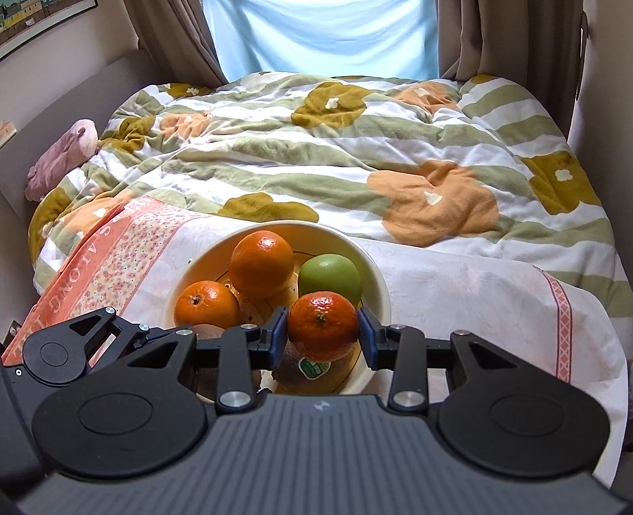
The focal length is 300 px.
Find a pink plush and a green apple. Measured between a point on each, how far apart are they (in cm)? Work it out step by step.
Pink plush: at (75, 147), depth ≈ 78.9 cm
Green apple: at (326, 272), depth ≈ 21.8 cm
Offset across the image ≈ 101.3 cm
Depth offset = 78.9 − 21.8 = 57.1 cm
Total distance = √(offset across the image² + depth offset²) = √(101.3² + 57.1²) = 116.3 cm
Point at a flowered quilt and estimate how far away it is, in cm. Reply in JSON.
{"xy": [469, 168], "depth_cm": 59.1}
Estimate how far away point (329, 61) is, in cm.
123.3
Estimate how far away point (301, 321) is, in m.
0.123
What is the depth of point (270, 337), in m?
0.102
